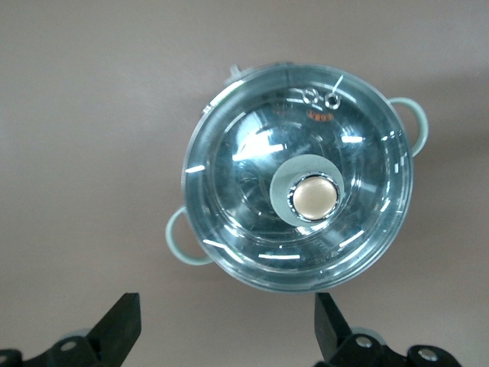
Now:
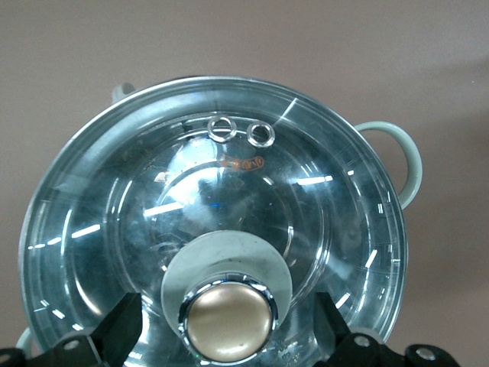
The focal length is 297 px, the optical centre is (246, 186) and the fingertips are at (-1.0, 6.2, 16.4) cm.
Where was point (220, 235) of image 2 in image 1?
[306, 156]
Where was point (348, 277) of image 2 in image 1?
[375, 193]
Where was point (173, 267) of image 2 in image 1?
[279, 173]
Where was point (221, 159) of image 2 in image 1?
[308, 114]
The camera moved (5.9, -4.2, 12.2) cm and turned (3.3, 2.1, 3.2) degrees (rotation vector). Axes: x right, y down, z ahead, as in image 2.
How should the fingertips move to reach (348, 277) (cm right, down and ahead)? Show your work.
Same point in image 1: (375, 193)
Lens distortion: small
Corrected for the turn = (375, 193) rotated by (-3.3, -2.1, -3.2) degrees = (363, 203)
Disparity in y = 203 − 277 = -74 px
Pixels from centre = 203 − 186 = 17 px
Depth = (focal length × move down − pixels from centre × move ahead) ÷ disparity = (297 × (-4.2) − 17 × 12.2) ÷ (-74) = (-1247.4 − 207.4) ÷ (-74) = -1454.8 ÷ (-74) = 19.7 cm
Right of the camera = (x − centre x) × depth ÷ focal length = (348 − 246) × 19.7 ÷ 297 = 6.8 cm
Down from the camera = (y − centre y) × depth ÷ focal length = (277 − 186) × 19.7 ÷ 297 = 6.0 cm
From the fingertips = (right, down, depth) − fingertips = (6.8, 6.0, 19.7) − (-1.0, 6.2, 16.4) = (7.8, -0.2, 3.3) cm
Is that point where the fingertips would close? no
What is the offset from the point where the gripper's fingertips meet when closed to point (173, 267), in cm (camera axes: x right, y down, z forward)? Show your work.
Same point in image 1: (279, 173)
Lens distortion: small
Corrected for the turn = (279, 173) rotated by (-3.3, -2.1, -3.2) degrees = (268, 189)
Disparity in x = 268 − 173 = 95 px
Pixels from centre = 268 − 246 = 22 px
Depth = (focal length × move right − pixels from centre × move ahead) ÷ disparity = (297 × 5.9 − 22 × 12.2) ÷ 95 = (1752.3 − 268.4) ÷ 95 = 1483.9 ÷ 95 = 15.6 cm
Right of the camera = (x − centre x) × depth ÷ focal length = (173 − 246) × 15.6 ÷ 297 = -3.8 cm
Down from the camera = (y − centre y) × depth ÷ focal length = (267 − 186) × 15.6 ÷ 297 = 4.3 cm
From the fingertips = (right, down, depth) − fingertips = (-3.8, 4.3, 15.6) − (-1.0, 6.2, 16.4) = (-2.8, -1.9, -0.8) cm
Is that point where the fingertips would close? no
